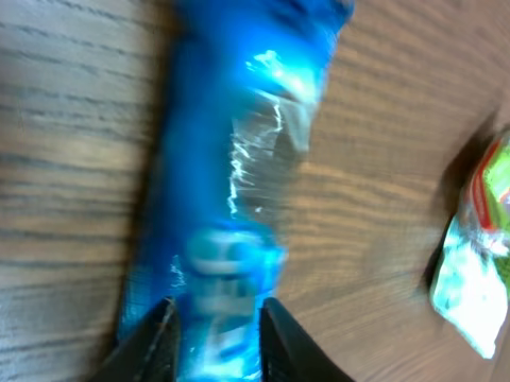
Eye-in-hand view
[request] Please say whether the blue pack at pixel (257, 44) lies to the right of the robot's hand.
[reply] Yep
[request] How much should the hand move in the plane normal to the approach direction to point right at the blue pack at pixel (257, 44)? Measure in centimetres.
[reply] Right: 1.2 cm; up: 6.8 cm
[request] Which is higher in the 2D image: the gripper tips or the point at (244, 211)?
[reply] The point at (244, 211)
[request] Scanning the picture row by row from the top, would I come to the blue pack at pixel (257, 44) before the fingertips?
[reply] Yep
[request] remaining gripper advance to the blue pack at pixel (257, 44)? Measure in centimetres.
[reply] 3.7 cm
